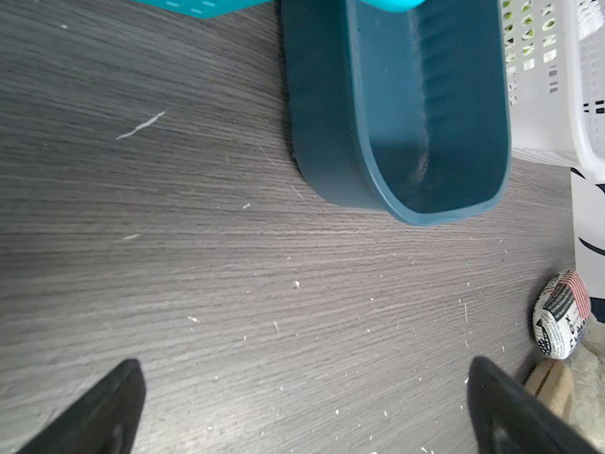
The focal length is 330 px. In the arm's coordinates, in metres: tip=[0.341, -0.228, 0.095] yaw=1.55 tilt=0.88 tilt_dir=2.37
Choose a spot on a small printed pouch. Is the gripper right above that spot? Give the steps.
Small printed pouch: at (560, 316)
Spot straight below the gripper: (192, 324)
Offset right in the picture ≈ 0.437 m
Offset up in the picture ≈ -0.051 m (measured in the arm's xy plane; from this camera angle, the point appears above the landing spot)
Picture right, in the arm's axes = (cos(yaw), sin(yaw)) = (cos(1.55), sin(1.55)) = (0.021, 1.000)
Picture up, in the arm's axes = (-sin(yaw), cos(yaw)) = (-1.000, 0.021)
Move = offset right × picture right + offset up × picture up = 0.437 × (0.021, 1.000) + (-0.051) × (-1.000, 0.021) = (0.060, 0.436) m
Target = tip + move = (0.341, -0.228) + (0.060, 0.436) = (0.401, 0.208) m
Length of the move = √(0.060² + 0.436²) = 0.440 m
Lined up (within 0.02 m)? 0.440 ≥ 0.02, so no
